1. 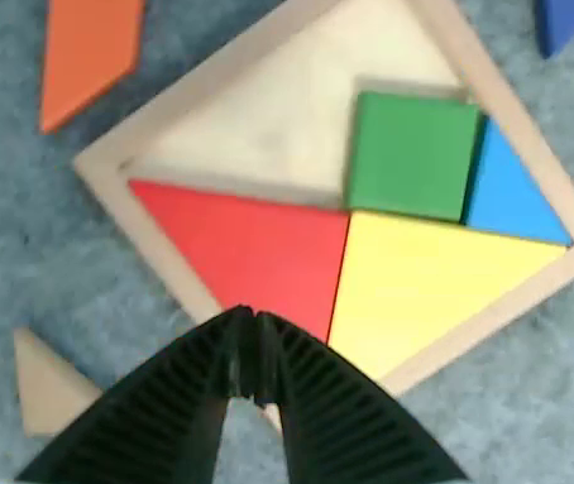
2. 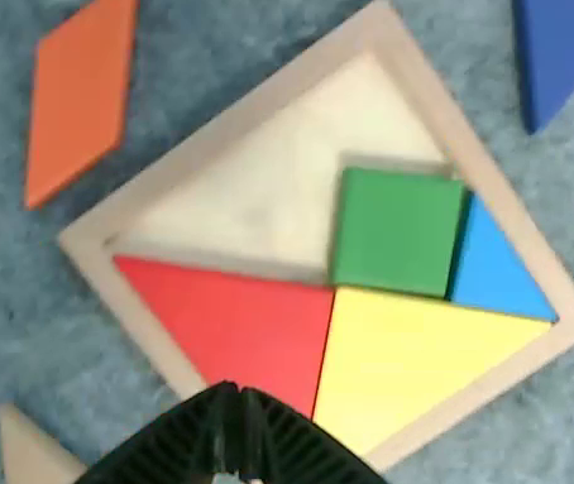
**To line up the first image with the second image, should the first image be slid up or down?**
down

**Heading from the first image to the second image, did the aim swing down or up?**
up

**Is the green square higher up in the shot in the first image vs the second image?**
yes

